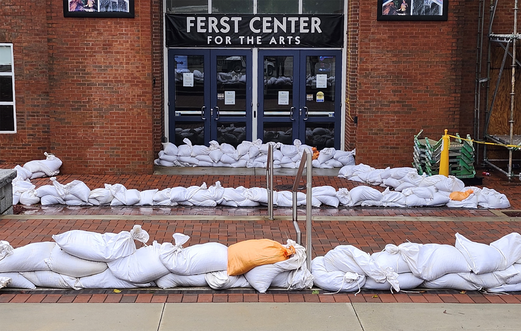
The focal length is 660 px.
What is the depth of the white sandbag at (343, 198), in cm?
1010.2
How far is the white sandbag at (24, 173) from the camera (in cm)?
1160.9
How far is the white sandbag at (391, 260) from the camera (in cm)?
633.2
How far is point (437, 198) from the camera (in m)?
10.125
